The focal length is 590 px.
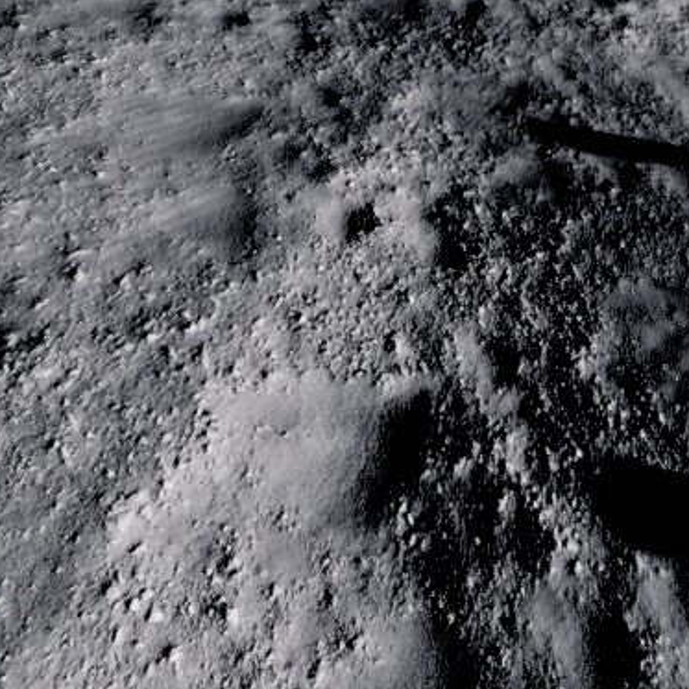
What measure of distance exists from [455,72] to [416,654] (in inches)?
288

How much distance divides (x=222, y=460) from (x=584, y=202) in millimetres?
5377

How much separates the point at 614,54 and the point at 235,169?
722 centimetres

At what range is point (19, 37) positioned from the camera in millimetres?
6787

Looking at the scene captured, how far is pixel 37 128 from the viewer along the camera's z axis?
19.7ft

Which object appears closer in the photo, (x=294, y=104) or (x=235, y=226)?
(x=235, y=226)

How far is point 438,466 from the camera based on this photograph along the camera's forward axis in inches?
184

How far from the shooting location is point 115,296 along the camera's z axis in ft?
16.1

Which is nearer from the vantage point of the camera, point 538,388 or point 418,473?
point 418,473

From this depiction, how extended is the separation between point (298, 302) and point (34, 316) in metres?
2.01

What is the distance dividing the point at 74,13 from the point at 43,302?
4693 mm

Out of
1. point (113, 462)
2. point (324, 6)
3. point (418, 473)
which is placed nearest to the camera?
point (113, 462)

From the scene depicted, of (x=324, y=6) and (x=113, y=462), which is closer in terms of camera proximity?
(x=113, y=462)

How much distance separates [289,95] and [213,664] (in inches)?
235

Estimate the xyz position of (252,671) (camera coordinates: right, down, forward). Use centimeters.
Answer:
(-50, 180, 368)

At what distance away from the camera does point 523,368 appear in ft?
17.8

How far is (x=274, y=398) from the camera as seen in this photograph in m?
4.63

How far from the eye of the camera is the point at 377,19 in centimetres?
860

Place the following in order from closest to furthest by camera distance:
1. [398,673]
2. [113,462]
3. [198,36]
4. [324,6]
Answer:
[398,673]
[113,462]
[198,36]
[324,6]

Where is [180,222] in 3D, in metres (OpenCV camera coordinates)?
(-1.51, -1.16, 5.50)

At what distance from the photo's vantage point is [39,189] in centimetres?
549

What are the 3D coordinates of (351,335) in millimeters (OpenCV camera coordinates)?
(78, -107, 5133)

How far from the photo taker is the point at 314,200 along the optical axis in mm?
5978
